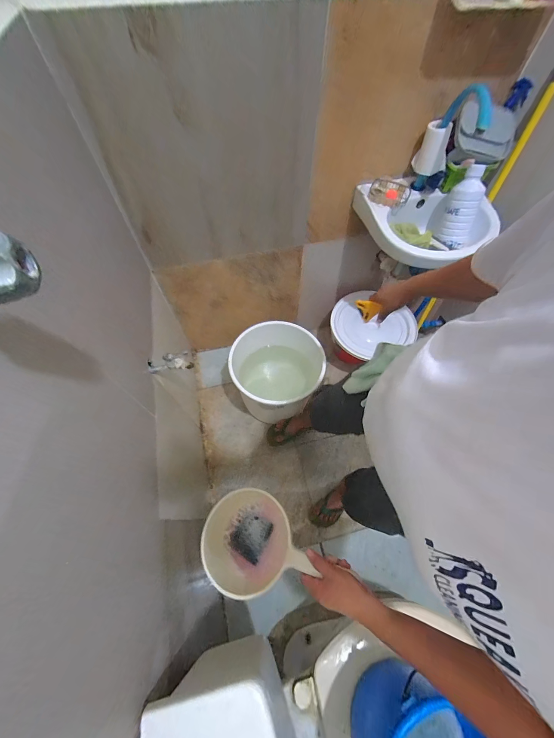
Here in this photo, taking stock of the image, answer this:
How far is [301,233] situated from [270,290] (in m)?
0.27

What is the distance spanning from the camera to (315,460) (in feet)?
4.08

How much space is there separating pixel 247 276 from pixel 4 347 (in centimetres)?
94.2

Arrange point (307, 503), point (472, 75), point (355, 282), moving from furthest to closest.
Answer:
1. point (355, 282)
2. point (307, 503)
3. point (472, 75)

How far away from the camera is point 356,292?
1.32m

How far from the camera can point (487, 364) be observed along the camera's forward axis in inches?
7.11

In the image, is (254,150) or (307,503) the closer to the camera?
(254,150)

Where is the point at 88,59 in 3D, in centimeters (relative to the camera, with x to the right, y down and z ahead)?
(-39.3, -64.6, 57.1)

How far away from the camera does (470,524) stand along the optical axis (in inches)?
7.79

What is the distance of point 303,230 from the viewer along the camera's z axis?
3.483ft

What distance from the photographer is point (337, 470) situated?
1.21 meters

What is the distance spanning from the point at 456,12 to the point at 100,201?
95.2 cm

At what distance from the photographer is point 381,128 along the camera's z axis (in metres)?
0.94

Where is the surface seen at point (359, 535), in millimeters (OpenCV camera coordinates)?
(328, 663, 1087)

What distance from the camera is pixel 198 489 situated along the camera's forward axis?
117.7 centimetres

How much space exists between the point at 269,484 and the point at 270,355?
0.59 metres

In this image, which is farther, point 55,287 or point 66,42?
point 55,287

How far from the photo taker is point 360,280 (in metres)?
1.29

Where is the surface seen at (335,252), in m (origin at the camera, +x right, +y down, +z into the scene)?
(0.250, -0.501, 1.175)

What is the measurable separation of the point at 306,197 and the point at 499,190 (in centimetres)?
61.8

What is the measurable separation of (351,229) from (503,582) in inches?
45.54

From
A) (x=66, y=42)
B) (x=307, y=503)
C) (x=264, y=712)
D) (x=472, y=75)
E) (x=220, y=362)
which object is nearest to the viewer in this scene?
(x=264, y=712)

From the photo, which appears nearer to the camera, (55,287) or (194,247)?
(55,287)
